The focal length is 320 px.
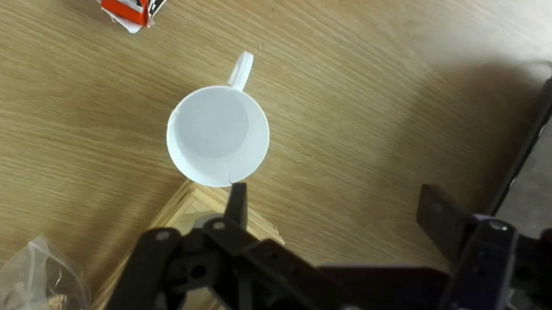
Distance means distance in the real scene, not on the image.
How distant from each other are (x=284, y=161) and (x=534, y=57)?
310 mm

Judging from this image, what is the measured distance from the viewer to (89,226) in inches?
11.68

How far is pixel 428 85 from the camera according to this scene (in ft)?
1.109

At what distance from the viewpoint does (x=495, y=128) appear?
1.216ft

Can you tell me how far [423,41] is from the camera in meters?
0.324

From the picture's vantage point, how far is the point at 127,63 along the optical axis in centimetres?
27.0

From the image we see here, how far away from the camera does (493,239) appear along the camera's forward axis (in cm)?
10.4

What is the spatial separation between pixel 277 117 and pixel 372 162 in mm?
118

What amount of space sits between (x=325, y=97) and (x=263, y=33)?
8.5 centimetres

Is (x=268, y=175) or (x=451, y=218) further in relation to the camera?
(x=268, y=175)

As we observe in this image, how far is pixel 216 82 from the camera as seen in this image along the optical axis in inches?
11.38

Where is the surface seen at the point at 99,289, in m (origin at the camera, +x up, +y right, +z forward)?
(-0.132, -0.173, 0.311)

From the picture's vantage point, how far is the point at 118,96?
274mm

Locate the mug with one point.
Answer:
[217, 135]

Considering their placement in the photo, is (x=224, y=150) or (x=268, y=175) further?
(x=268, y=175)

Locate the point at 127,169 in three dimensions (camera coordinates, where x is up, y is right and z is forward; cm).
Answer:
(-1.2, -13.7, 29.1)

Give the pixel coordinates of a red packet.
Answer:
(127, 10)

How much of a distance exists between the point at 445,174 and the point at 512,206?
7.0 cm

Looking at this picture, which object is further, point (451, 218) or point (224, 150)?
point (224, 150)
